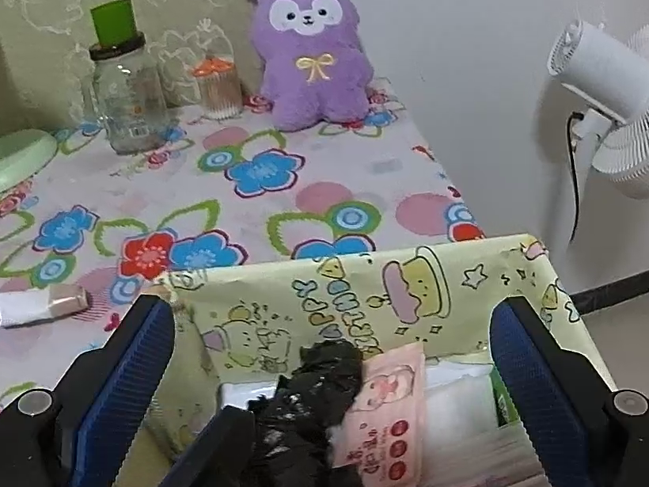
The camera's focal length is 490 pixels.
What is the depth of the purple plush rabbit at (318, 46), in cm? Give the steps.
Real span ≈ 12.2 cm
Endpoints: (261, 57), (357, 39)
Span in the image = √((357 − 261)² + (57 − 39)²) = 98 px
Distance from the camera = focal length × real span ÷ span in the image = 490 × 12.2 ÷ 98 = 61.0 cm
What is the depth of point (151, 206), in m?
0.476
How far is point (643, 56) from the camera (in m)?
0.594
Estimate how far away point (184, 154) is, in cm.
56.9
